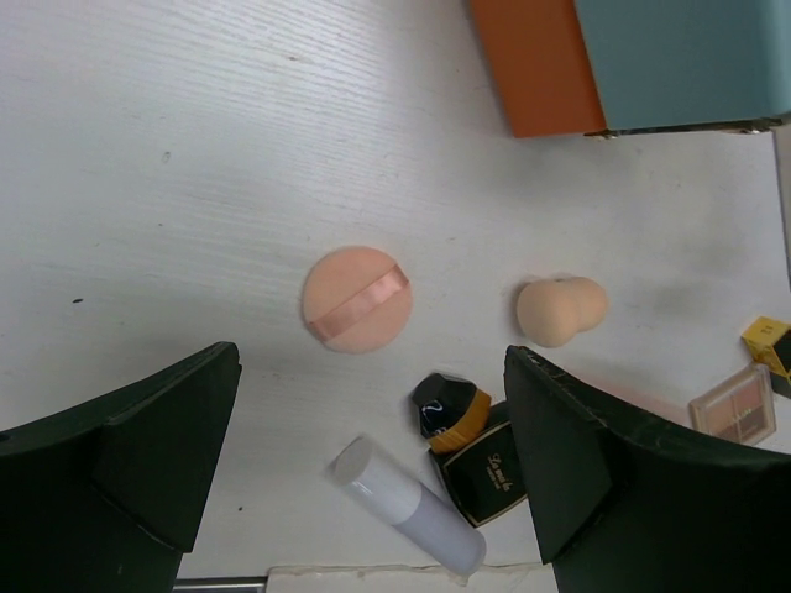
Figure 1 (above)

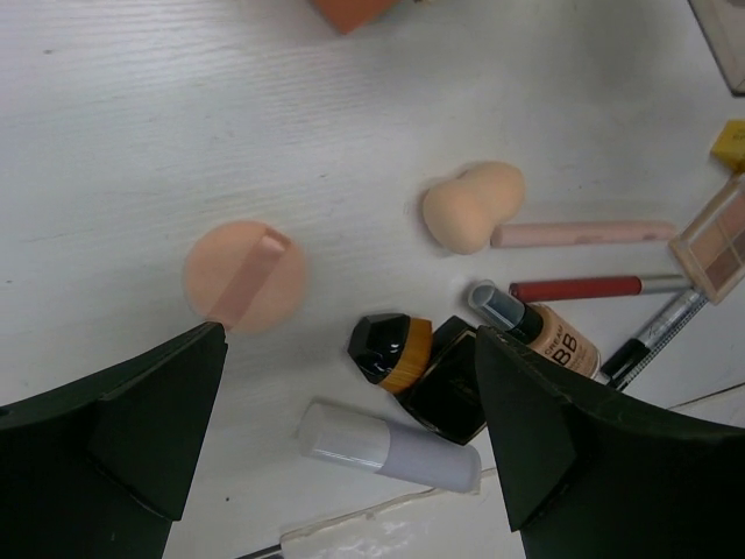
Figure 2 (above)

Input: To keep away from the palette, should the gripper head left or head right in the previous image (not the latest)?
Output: left
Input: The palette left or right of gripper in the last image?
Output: right
